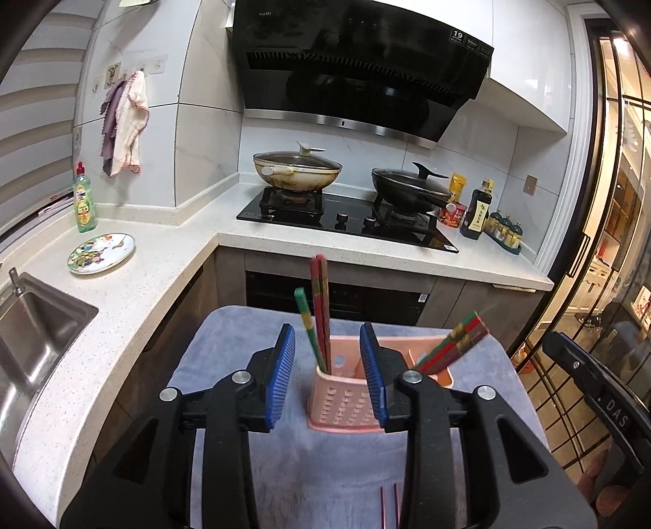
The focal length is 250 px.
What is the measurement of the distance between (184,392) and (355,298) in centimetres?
57.4

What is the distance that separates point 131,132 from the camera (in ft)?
1.53

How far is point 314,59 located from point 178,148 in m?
0.57

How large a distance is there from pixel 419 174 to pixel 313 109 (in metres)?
0.52

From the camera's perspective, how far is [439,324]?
851mm

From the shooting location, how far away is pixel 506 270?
76.6 centimetres

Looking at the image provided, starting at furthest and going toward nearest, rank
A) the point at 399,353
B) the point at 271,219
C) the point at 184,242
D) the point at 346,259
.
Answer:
the point at 271,219 > the point at 346,259 > the point at 184,242 > the point at 399,353

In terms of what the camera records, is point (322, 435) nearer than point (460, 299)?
Yes

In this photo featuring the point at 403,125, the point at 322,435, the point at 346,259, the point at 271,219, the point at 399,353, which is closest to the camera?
the point at 399,353

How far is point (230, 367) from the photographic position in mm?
377

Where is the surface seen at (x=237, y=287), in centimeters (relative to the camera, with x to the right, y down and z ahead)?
(-28.2, 7.4, 76.0)

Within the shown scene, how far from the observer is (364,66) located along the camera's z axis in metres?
0.69

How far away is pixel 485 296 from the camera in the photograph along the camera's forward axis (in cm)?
78.7

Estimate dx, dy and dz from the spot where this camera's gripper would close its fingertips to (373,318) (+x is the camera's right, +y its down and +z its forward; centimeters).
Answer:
(16.0, 14.7, 69.3)

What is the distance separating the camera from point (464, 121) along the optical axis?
98.5 centimetres

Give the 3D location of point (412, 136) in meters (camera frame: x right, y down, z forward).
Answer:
(0.390, -0.578, 0.984)

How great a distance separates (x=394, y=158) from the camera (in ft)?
3.62

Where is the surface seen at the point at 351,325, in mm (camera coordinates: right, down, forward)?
(53, 128, 510)

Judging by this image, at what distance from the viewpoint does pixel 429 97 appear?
2.606 ft

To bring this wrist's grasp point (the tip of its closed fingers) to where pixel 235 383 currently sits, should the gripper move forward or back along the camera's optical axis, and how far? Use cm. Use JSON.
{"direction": "back", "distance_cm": 5.6}

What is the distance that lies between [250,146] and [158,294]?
92.1 centimetres

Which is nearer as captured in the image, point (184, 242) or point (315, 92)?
point (184, 242)

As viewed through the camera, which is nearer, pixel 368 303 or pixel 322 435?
pixel 322 435

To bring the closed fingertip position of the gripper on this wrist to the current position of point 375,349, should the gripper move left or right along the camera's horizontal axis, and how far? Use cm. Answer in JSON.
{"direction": "right", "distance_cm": 2.1}

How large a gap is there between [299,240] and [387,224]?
37.8cm

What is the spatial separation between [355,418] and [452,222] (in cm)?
104.7

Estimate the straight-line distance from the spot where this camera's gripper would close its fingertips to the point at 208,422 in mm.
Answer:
83
